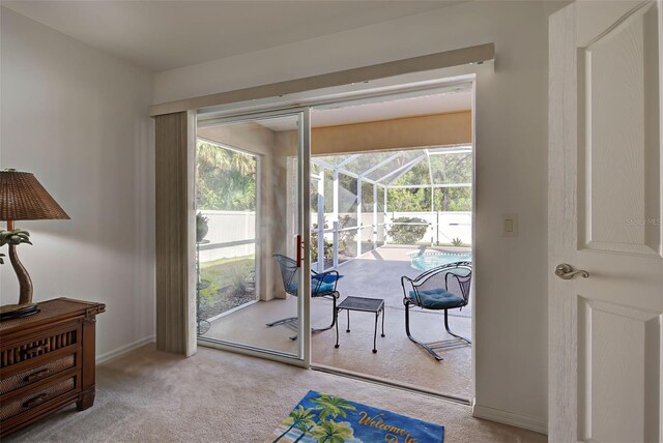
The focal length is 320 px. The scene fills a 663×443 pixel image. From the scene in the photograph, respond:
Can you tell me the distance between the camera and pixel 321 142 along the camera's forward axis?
4.54m

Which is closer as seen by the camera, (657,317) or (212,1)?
(657,317)

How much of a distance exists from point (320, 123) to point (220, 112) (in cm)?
181

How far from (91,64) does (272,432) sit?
3.02 metres

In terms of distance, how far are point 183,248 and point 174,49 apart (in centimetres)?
165

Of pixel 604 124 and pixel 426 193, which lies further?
pixel 426 193

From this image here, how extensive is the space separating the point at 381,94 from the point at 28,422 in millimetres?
2926

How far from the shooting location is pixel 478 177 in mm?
1999

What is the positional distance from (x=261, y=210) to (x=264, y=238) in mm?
250

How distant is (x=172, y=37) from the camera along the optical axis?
243 cm

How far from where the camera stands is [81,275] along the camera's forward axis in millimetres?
2535

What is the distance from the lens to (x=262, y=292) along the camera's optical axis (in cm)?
296

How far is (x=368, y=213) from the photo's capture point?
7434 mm

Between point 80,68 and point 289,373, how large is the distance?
288 cm

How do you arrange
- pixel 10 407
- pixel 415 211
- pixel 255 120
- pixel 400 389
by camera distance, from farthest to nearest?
pixel 415 211 → pixel 255 120 → pixel 400 389 → pixel 10 407

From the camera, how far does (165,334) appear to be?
9.48 feet

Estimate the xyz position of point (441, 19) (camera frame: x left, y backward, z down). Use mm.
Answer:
(-707, -2062, -1299)

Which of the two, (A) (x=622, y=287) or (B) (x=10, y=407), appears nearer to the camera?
(A) (x=622, y=287)

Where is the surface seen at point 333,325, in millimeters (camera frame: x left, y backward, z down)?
(-17, -3576, 1157)

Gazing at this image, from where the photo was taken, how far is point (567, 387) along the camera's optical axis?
1447 mm

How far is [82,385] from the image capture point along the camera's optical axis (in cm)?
202

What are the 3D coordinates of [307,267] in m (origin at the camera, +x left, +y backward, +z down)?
(0.20, -2.66, 0.38)

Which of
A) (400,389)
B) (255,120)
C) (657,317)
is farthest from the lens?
(255,120)
